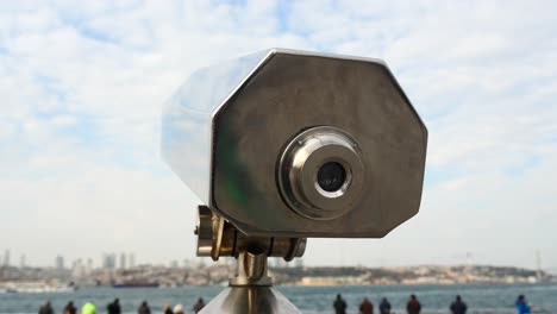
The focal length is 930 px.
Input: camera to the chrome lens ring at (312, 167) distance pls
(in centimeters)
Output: 79.1 cm.
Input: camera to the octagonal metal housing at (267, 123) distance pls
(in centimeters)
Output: 80.5 cm.
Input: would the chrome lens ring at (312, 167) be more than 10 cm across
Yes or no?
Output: No.
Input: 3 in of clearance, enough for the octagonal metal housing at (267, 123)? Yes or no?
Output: No.
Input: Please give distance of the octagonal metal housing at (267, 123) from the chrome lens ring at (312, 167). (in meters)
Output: 0.056 m.
